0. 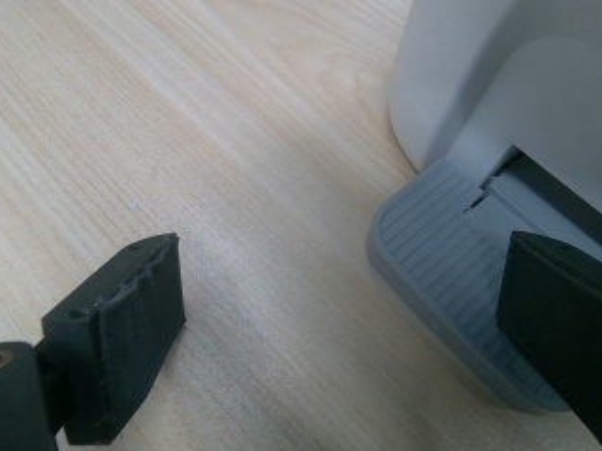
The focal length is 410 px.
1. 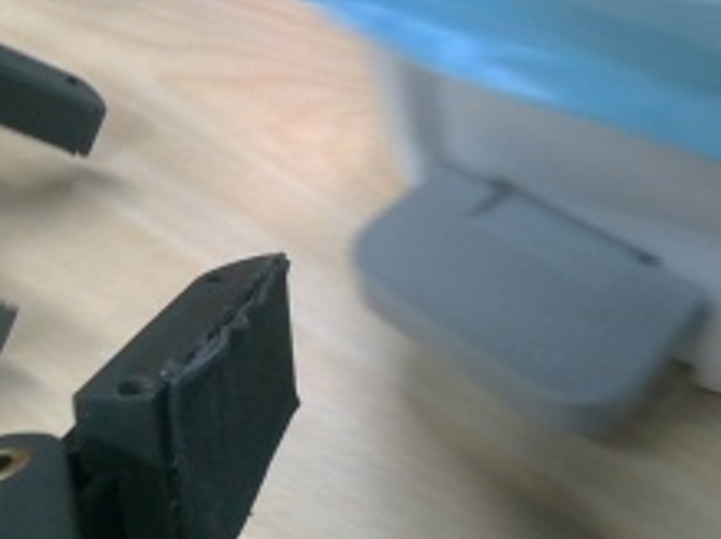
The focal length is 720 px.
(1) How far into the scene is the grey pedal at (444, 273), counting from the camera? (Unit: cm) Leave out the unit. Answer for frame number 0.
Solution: 11
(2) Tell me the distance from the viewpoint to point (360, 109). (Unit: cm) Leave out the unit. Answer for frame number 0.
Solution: 16
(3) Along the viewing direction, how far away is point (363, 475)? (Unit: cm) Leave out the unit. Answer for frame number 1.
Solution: 16
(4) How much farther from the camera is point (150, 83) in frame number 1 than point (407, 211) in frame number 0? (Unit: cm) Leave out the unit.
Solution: 15
